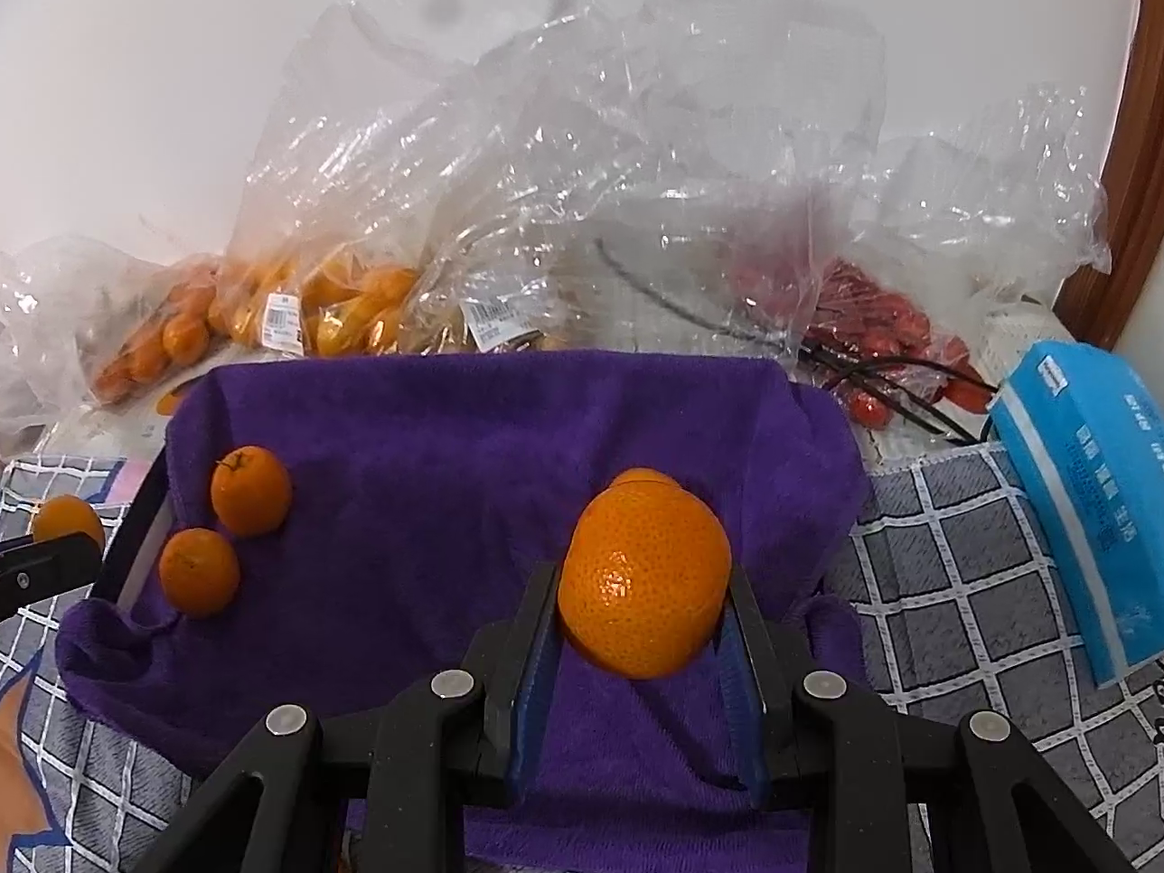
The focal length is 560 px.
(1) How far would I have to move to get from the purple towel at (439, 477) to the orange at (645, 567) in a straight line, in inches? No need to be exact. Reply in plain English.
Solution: In the real scene, the purple towel at (439, 477) and the orange at (645, 567) are separated by 7 inches, point to point.
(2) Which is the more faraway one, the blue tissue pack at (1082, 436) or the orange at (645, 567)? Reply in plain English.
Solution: Between the blue tissue pack at (1082, 436) and the orange at (645, 567), the object deeper in the scene is the blue tissue pack.
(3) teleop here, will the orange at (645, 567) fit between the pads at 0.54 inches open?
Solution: no
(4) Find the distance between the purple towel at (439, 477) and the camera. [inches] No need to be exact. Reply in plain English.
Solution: The camera's distance to the purple towel at (439, 477) comes out to 10 inches.
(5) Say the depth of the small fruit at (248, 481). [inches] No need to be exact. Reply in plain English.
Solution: The estimated depth of the small fruit at (248, 481) from the camera is 8 inches.
